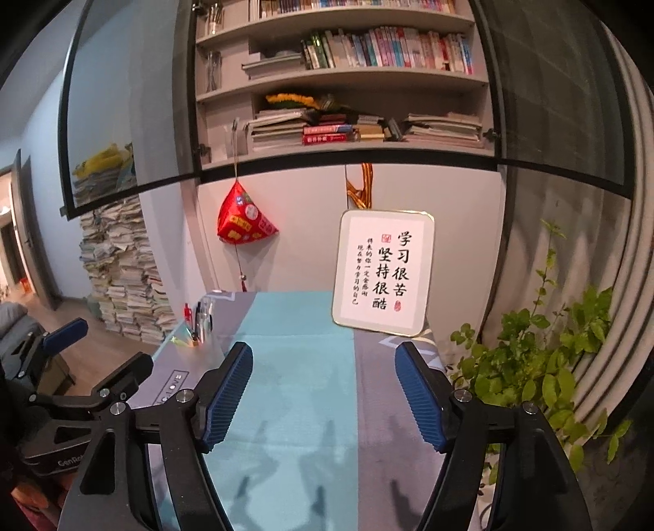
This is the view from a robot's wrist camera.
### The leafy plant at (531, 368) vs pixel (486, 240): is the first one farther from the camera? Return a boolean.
False

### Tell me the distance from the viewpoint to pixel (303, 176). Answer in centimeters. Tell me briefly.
From where the picture was taken, pixel (303, 176) is about 72.4 cm away.

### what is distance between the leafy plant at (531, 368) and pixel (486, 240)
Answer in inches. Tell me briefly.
The distance from the leafy plant at (531, 368) to pixel (486, 240) is 18.4 in.

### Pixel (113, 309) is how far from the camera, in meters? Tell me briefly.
The camera is separated from pixel (113, 309) by 1.205 m.

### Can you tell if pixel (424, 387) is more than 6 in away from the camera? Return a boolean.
False

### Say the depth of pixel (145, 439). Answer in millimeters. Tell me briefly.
From the viewpoint of this photo, pixel (145, 439) is 62 mm away.

